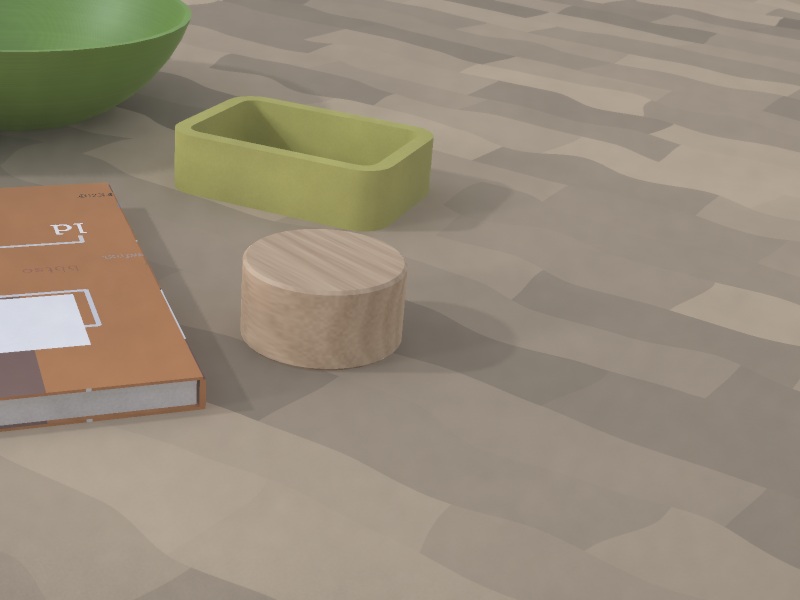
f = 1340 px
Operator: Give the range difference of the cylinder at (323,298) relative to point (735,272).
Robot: -12.0 cm.
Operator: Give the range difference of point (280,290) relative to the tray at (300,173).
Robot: -12.7 cm.
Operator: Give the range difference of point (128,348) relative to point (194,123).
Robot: -16.9 cm.
